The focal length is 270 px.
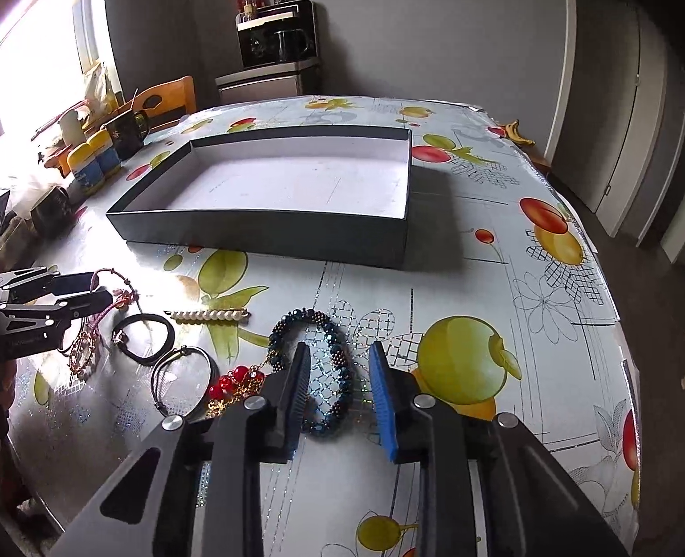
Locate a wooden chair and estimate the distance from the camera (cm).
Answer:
[171, 100], 61.4 cm

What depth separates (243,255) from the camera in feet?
0.662

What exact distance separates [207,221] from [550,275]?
268 millimetres

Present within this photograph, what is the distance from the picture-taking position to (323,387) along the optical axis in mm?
133

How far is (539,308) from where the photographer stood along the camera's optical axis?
0.154m

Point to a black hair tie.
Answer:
(144, 336)

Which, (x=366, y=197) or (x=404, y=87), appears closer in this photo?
(x=366, y=197)

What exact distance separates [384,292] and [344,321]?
0.105ft

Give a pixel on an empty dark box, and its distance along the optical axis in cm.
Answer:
[269,224], 17.4 cm

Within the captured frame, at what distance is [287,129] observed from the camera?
0.930 feet

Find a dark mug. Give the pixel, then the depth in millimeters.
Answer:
(127,131), 433 millimeters

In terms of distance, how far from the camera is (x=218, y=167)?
312 mm

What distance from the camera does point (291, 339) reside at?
15.3 cm

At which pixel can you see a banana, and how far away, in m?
(511, 133), 0.869 m

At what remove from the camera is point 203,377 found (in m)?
0.137

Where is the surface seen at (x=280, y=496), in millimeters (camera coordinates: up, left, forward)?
(-101, 28, 95)

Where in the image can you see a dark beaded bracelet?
(336, 362)

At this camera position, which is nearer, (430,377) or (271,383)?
(271,383)

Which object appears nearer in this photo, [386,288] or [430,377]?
[430,377]

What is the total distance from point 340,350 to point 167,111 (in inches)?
37.95

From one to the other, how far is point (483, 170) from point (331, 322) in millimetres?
266

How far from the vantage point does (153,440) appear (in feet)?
0.170

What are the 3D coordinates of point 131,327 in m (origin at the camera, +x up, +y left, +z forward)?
(-0.036, 0.160, 0.161)
